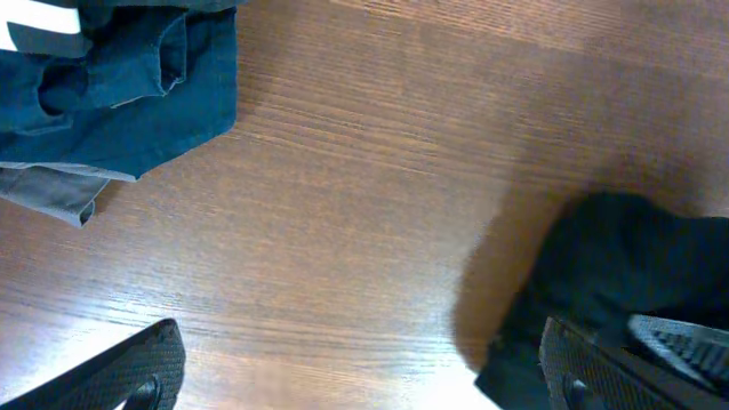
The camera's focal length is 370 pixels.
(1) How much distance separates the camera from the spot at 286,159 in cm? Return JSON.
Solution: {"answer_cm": 27.7}
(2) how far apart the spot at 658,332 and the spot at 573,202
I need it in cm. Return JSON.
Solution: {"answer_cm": 10.3}
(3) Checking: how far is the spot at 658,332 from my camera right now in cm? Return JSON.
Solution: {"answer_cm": 23.9}
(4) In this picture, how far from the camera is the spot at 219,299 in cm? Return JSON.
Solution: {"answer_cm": 29.8}
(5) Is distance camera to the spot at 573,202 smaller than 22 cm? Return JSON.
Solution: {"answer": false}
